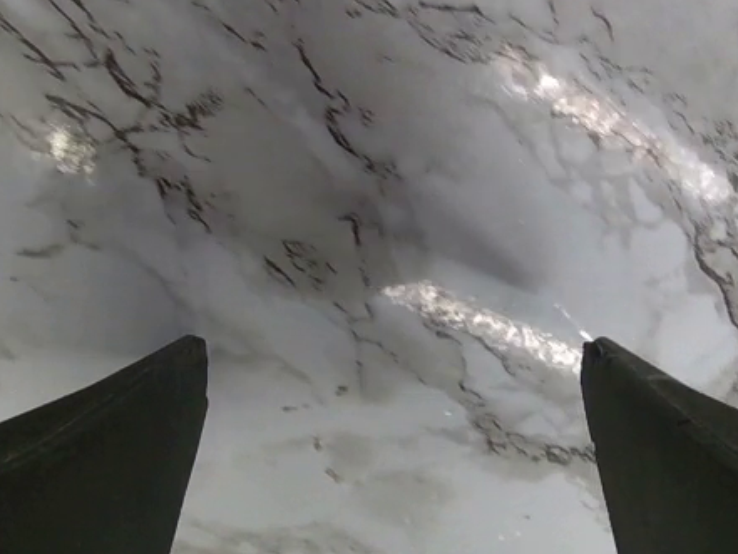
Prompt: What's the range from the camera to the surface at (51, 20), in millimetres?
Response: 123 millimetres

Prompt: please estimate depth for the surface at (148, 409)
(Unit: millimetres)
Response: 119 millimetres

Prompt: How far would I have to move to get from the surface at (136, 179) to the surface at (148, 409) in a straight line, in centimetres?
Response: 4.8 centimetres

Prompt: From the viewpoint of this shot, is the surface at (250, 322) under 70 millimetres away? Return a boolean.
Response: false

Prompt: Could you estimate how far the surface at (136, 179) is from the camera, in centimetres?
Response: 13.7 centimetres

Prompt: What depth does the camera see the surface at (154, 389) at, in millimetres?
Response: 122 millimetres

